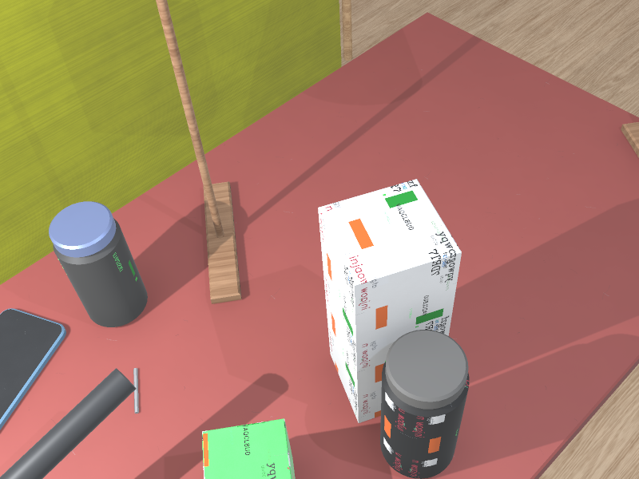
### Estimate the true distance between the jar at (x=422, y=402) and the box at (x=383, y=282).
Around 8.9 cm

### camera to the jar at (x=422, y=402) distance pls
Around 49.0 cm

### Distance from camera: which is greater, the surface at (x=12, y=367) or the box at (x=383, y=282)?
The surface at (x=12, y=367)

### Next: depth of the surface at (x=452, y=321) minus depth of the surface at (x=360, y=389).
Around 10.9 cm

